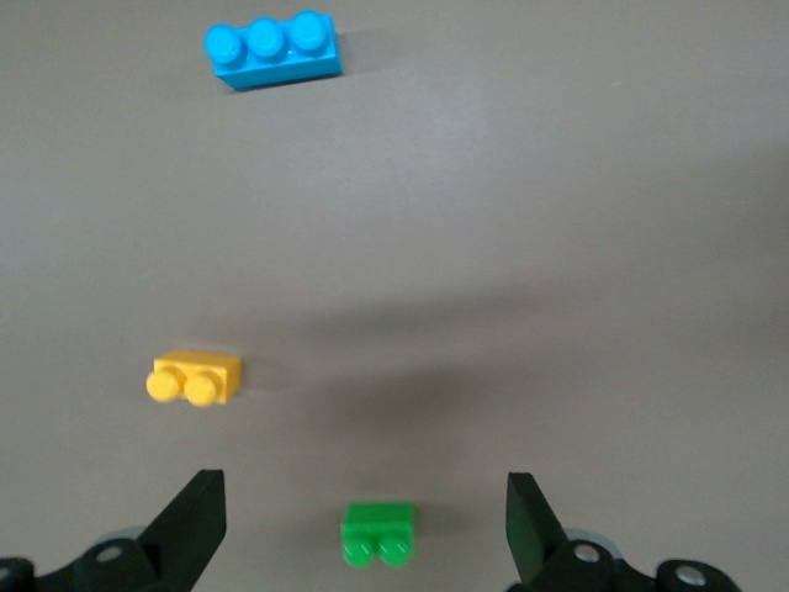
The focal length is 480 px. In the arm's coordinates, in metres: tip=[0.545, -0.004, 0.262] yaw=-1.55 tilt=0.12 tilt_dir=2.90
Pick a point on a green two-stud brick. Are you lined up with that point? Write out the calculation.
Green two-stud brick: pixel (376, 529)
Spot straight below the gripper: (395, 311)
Offset right in the picture ≈ -0.020 m
Offset up in the picture ≈ -0.192 m
Picture right, in the arm's axes = (cos(yaw), sin(yaw)) = (cos(-1.55), sin(-1.55)) = (0.021, -1.000)
Picture up, in the arm's axes = (-sin(yaw), cos(yaw)) = (1.000, 0.021)
Move = offset right × picture right + offset up × picture up = -0.020 × (0.021, -1.000) + (-0.192) × (1.000, 0.021) = (-0.192, 0.016) m
Goal = tip + move = (0.545, -0.004) + (-0.192, 0.016) = (0.353, 0.012) m
Distance to move = √((-0.192)² + 0.016²) = 0.193 m
Lined up (within 0.02 m)? 0.193 ≥ 0.02, so no
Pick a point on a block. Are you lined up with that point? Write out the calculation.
Block: pixel (266, 52)
Spot straight below the gripper: (395, 311)
Offset right in the picture ≈ -0.090 m
Offset up in the picture ≈ 0.207 m
Picture right, in the arm's axes = (cos(yaw), sin(yaw)) = (cos(-1.55), sin(-1.55)) = (0.021, -1.000)
Picture up, in the arm's axes = (-sin(yaw), cos(yaw)) = (1.000, 0.021)
Move = offset right × picture right + offset up × picture up = -0.090 × (0.021, -1.000) + 0.207 × (1.000, 0.021) = (0.205, 0.094) m
Goal = tip + move = (0.545, -0.004) + (0.205, 0.094) = (0.750, 0.090) m
Distance to move = √(0.205² + 0.094²) = 0.226 m
Lined up (within 0.02 m)? 0.226 ≥ 0.02, so no
